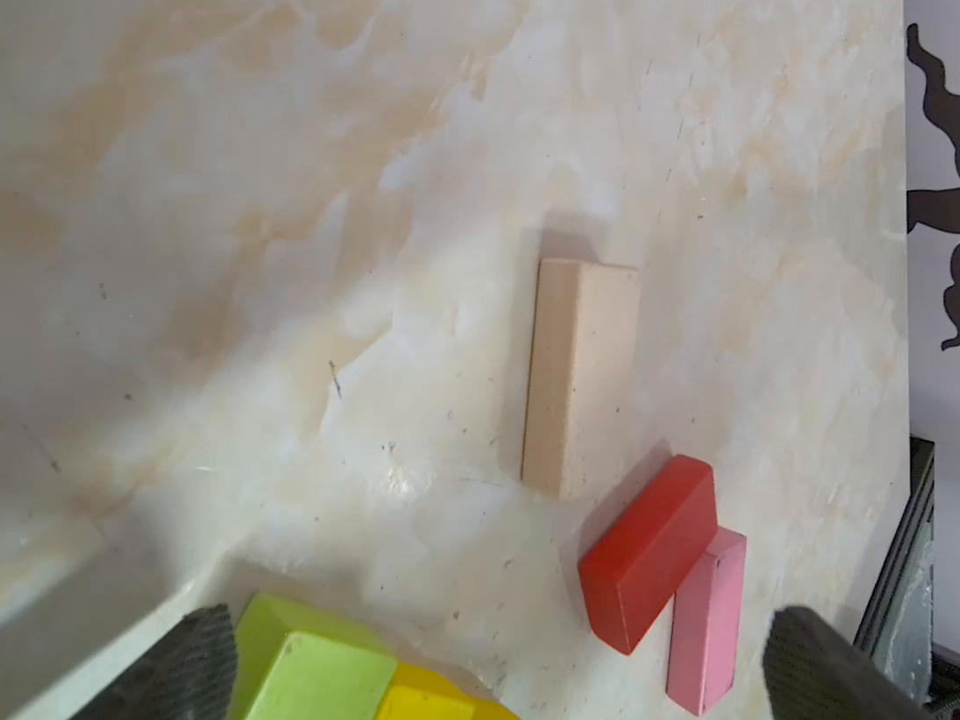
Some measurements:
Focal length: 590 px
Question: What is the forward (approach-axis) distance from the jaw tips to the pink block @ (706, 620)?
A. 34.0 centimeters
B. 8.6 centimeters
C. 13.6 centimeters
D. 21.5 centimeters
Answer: B.

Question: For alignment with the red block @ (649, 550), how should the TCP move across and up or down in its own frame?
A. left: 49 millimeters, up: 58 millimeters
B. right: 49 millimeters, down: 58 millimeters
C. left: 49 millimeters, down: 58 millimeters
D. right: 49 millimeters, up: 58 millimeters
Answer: B.

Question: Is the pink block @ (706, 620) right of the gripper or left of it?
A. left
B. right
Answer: B.

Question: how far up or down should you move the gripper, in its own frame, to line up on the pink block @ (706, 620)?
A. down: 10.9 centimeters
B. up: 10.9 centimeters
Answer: A.

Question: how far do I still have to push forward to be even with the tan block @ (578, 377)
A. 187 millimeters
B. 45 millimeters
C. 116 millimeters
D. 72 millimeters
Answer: D.

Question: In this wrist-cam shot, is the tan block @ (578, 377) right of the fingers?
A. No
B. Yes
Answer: B.

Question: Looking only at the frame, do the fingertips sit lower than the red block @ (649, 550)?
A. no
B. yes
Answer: B.

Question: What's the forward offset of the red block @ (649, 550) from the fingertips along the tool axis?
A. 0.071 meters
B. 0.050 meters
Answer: A.

